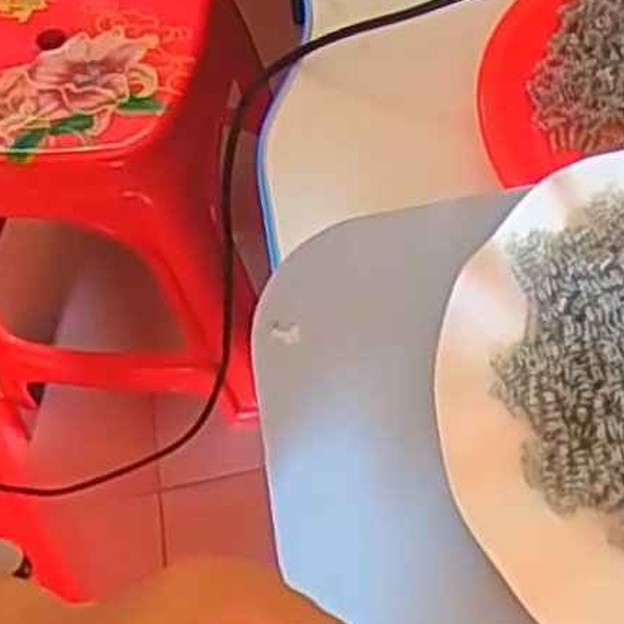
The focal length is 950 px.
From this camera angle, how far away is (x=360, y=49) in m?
0.472

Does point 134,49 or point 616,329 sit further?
point 134,49

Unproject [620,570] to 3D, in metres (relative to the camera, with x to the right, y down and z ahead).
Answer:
(0.096, 0.080, 0.297)

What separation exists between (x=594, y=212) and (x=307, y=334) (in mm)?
114

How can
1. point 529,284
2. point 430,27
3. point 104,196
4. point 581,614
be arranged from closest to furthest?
point 581,614, point 529,284, point 430,27, point 104,196

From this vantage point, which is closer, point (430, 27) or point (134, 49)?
point (430, 27)

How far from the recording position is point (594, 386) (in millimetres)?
310

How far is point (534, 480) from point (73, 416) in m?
0.814

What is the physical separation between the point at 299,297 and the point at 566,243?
100mm

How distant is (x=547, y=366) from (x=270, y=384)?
9.9 cm

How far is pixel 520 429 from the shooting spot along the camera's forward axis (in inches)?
12.31

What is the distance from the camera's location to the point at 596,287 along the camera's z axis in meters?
0.318

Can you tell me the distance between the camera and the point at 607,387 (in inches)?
12.14

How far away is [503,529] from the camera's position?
0.298 meters

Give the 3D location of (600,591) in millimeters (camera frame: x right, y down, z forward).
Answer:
(88, 84, 293)

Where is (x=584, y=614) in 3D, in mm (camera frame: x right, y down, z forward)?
(82, 89, 288)

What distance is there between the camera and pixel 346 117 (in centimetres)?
48.8

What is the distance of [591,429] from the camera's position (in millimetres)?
306

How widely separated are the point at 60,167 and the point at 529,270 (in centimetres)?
50.0

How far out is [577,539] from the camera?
0.301 metres

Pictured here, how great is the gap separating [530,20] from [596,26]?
3.4 cm

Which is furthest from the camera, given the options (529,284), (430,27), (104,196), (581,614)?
(104,196)

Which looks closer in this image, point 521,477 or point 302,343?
point 521,477
